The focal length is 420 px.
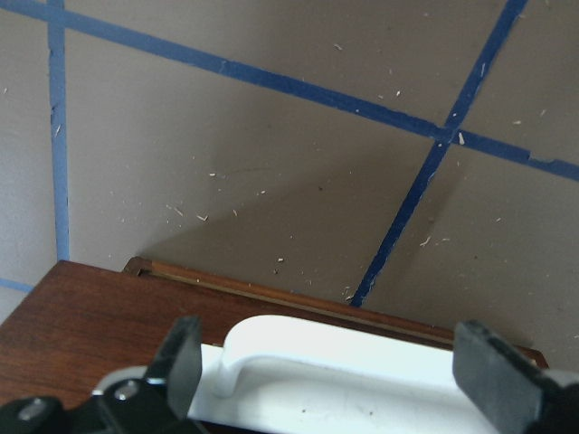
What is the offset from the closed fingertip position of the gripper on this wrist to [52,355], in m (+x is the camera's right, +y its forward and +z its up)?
(-0.127, 0.039, -0.027)

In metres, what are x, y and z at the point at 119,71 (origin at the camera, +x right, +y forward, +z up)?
(-0.106, 0.252, 0.086)

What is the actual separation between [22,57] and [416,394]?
11.01 inches

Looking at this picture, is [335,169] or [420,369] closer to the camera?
[420,369]

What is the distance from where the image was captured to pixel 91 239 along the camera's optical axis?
32.5cm

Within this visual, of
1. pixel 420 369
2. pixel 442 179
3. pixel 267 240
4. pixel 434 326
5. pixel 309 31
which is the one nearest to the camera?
pixel 420 369

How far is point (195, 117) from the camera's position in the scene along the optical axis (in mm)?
264

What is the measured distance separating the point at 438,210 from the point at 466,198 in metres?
0.019

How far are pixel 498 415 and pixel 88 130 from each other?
0.278 metres

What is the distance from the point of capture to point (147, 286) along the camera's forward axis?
26.4 centimetres

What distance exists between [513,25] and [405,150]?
0.087 m

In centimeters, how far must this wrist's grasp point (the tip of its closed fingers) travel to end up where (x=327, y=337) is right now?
2.1

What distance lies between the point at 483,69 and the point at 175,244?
0.780ft

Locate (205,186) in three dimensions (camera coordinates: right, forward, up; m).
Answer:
(-0.063, 0.291, 0.020)

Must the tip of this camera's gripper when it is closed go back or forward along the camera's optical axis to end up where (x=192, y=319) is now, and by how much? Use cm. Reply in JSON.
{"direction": "back", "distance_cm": 2.0}

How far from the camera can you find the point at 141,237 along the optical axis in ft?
1.049

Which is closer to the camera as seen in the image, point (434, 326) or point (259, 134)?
point (259, 134)

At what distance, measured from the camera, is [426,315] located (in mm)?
344

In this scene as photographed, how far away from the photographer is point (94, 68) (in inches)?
9.92

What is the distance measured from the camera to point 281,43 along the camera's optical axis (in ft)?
0.777

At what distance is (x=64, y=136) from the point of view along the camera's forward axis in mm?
278

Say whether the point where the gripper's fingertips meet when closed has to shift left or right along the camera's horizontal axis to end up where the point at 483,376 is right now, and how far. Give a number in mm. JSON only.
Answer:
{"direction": "right", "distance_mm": 41}

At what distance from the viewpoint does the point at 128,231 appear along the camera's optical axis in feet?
1.043

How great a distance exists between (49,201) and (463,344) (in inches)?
11.66

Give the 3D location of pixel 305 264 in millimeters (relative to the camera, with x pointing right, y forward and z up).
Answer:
(6, 323, -37)

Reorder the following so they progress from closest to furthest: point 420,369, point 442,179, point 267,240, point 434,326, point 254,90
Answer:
1. point 420,369
2. point 254,90
3. point 442,179
4. point 267,240
5. point 434,326

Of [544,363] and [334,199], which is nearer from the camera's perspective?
[334,199]
